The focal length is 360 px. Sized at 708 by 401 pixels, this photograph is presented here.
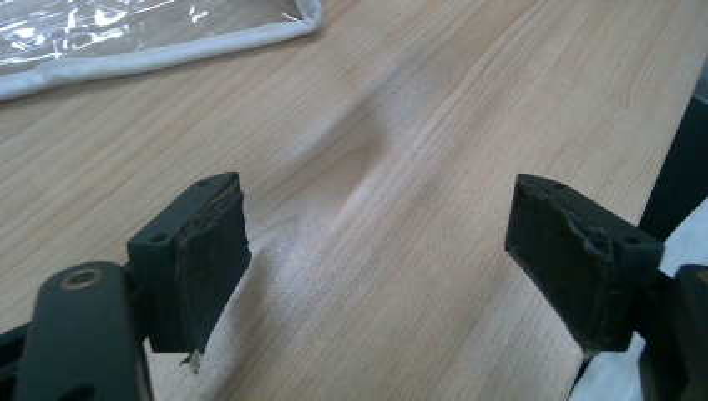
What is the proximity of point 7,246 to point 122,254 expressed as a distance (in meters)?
0.04

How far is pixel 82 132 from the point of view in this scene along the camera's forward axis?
0.14 meters

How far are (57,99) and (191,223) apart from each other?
0.375 ft

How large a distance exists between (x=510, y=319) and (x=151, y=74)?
167mm

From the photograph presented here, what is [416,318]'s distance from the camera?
4.62 inches

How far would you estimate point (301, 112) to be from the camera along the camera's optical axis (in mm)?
148

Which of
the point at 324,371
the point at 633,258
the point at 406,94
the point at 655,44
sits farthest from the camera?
the point at 655,44

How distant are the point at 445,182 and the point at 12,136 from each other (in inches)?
6.33

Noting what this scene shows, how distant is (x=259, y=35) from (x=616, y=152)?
163 mm

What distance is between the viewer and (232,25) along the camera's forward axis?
6.47 inches

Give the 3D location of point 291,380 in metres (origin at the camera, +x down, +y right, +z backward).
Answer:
(0.053, -0.019, -0.106)

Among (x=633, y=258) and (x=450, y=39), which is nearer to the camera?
(x=633, y=258)

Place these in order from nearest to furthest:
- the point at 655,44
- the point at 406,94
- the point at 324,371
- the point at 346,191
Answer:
1. the point at 324,371
2. the point at 346,191
3. the point at 406,94
4. the point at 655,44

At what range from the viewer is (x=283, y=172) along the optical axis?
0.14 meters

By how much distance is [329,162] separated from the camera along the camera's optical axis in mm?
139

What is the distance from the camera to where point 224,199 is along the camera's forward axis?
0.09 metres

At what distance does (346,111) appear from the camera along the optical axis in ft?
0.49

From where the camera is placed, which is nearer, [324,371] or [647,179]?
[324,371]

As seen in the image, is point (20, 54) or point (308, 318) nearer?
point (308, 318)

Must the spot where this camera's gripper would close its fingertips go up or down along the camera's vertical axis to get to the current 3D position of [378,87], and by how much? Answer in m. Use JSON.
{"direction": "up", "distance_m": 0.045}

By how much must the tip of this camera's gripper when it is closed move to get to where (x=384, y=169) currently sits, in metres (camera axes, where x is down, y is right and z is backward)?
(-0.007, 0.007, -0.033)

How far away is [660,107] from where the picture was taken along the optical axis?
16.9 centimetres

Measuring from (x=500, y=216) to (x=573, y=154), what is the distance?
0.05m

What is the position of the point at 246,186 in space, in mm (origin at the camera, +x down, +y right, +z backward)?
(-5, -39, -132)

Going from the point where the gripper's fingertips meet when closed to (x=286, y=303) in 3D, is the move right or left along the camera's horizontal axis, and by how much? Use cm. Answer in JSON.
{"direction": "left", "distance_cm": 2.6}

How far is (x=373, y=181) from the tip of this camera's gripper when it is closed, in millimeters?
30

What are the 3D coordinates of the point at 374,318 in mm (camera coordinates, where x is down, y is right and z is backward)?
(38, 7, -116)
